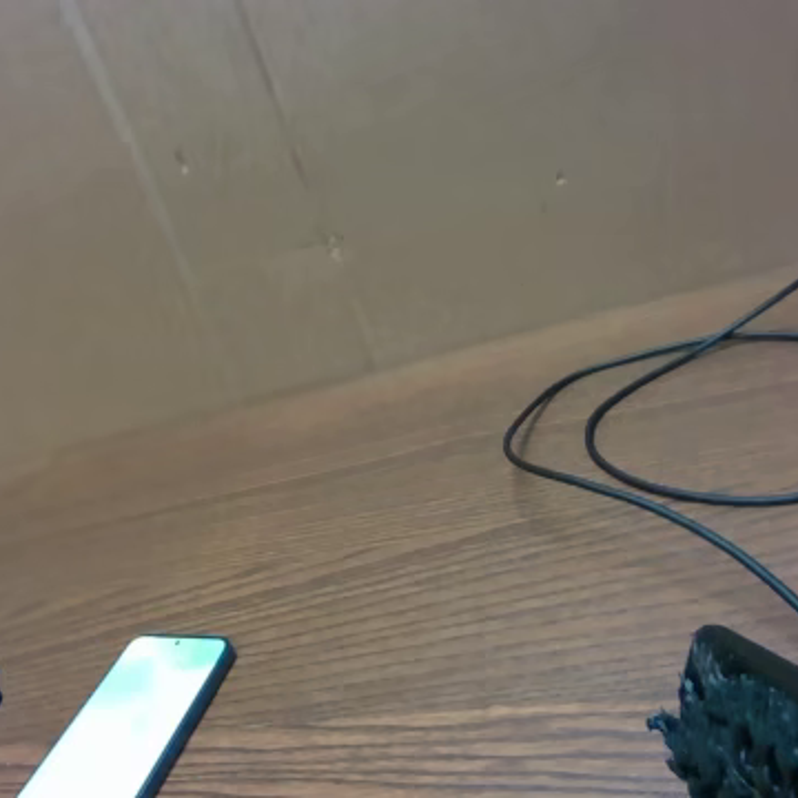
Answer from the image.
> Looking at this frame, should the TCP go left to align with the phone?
Yep
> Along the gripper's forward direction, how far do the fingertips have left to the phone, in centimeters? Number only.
17.4
